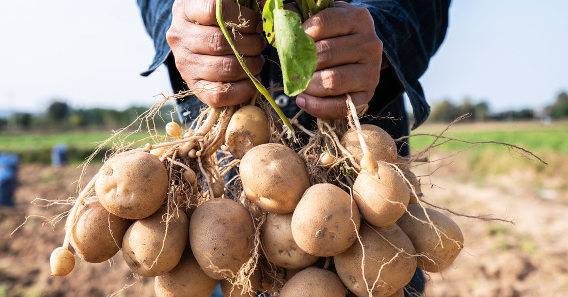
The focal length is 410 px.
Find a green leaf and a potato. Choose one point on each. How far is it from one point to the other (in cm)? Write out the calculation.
Green leaf: pixel (294, 51), depth: about 38.9 cm
Potato: pixel (221, 237), depth: about 41.1 cm
Gap across the image: about 19.7 cm
Depth gap = 41.1 - 38.9 = 2.2 cm
Straight-line distance = sqrt(gap across the image^2 + depth gap^2) = sqrt(19.7^2 + 2.2^2) = 19.8 cm
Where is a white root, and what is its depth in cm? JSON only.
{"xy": [74, 211], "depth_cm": 43.4}
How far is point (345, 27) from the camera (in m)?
0.42
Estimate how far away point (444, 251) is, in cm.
44.3
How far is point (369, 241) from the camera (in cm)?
40.5
